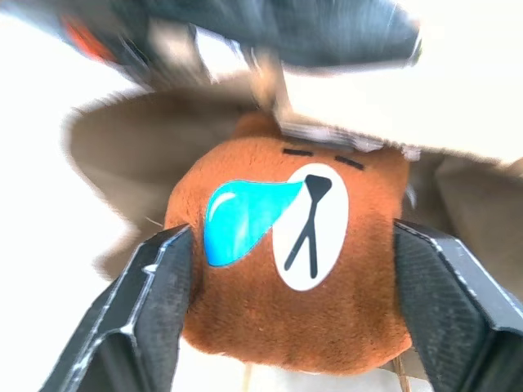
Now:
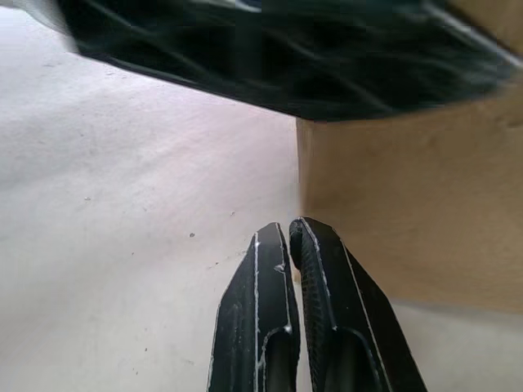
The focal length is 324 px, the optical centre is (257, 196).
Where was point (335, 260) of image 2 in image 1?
on the gripper
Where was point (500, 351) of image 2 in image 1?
out of view
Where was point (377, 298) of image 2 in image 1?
on the gripper
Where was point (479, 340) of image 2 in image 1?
out of view
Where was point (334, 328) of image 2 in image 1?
on the gripper
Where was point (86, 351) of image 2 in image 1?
out of view
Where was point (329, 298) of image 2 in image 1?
on the gripper
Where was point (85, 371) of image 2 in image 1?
out of view
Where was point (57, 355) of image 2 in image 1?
out of view
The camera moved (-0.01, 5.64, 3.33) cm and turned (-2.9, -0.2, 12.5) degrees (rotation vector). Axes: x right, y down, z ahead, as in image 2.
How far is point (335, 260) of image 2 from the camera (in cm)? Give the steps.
Same point in image 1: it moves with the camera, so can't triangulate
Estimated depth ≈ 7.1 cm
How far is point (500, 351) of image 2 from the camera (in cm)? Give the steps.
Same point in image 1: out of view, so can't triangulate
Estimated depth ≈ 11.1 cm
